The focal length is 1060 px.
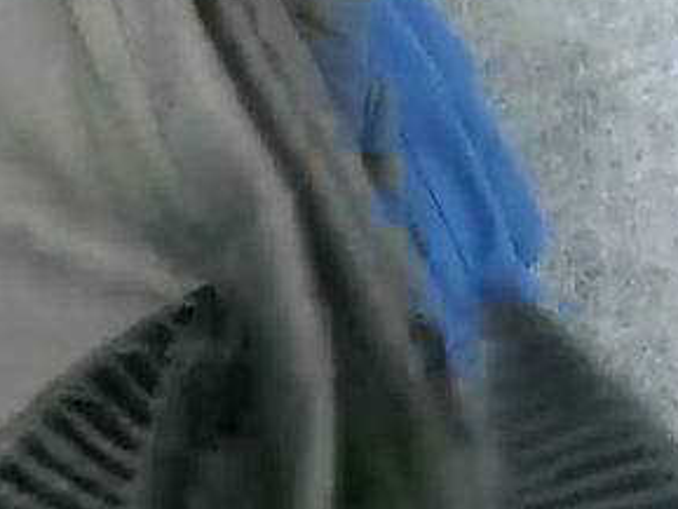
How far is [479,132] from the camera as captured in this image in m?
0.214

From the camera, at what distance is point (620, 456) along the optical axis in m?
0.102

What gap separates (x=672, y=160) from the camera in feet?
0.813

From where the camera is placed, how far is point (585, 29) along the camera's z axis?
24.5 cm

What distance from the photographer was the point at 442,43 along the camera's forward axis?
0.699 ft

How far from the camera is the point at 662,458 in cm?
10.1

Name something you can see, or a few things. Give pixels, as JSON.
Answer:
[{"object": "blue shirt", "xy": [439, 158]}]

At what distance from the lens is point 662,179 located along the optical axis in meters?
0.247

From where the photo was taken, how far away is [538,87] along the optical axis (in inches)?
9.58
